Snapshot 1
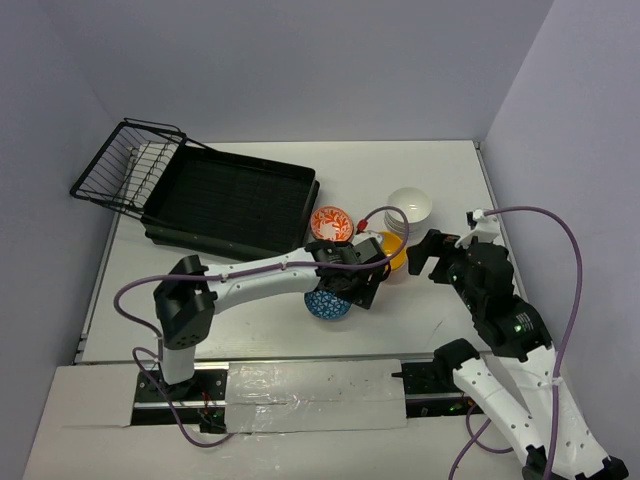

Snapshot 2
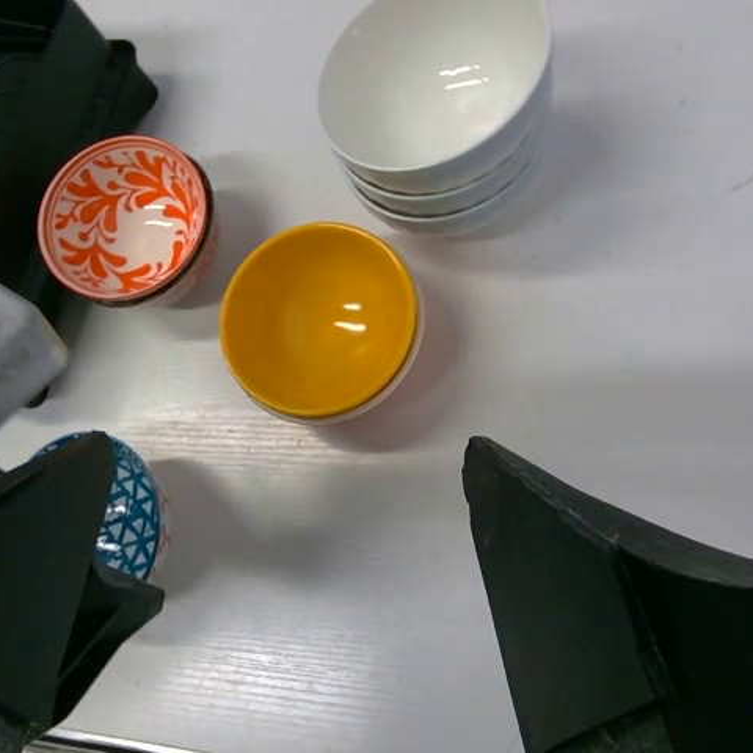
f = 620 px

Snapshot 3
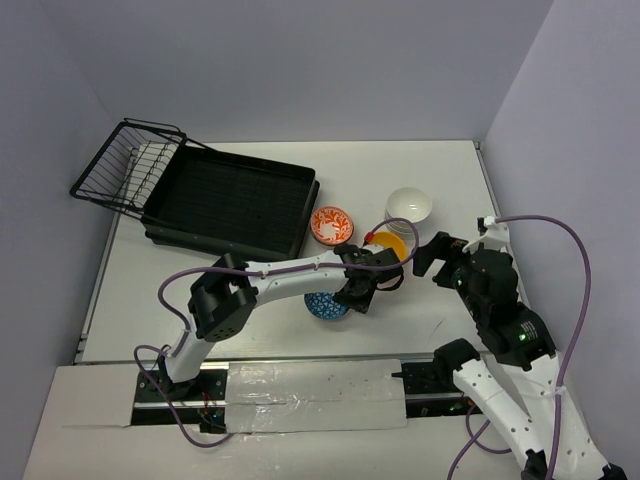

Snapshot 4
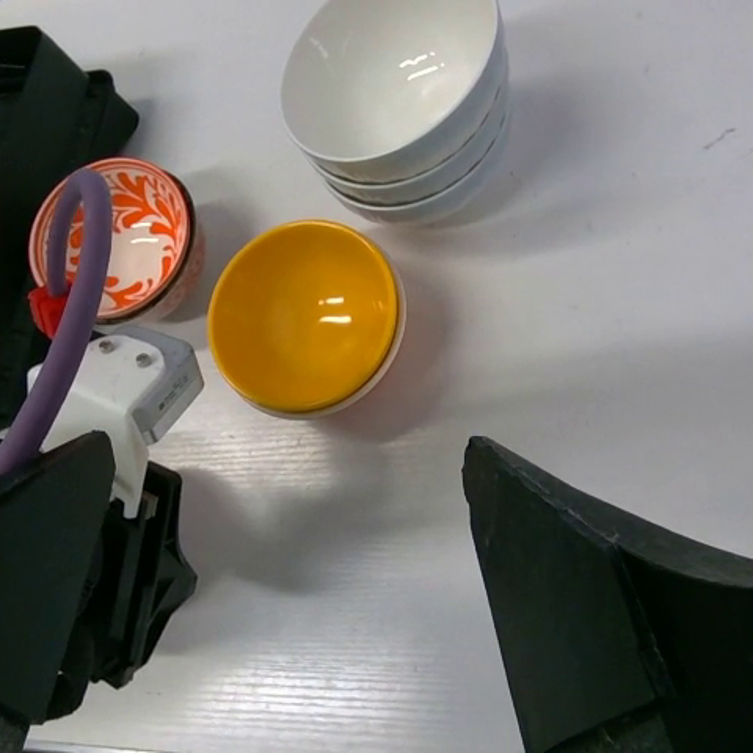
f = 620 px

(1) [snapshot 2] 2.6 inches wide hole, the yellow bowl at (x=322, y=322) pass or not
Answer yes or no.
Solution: no
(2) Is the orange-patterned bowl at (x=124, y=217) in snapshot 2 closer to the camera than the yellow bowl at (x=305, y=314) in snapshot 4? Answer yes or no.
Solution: no
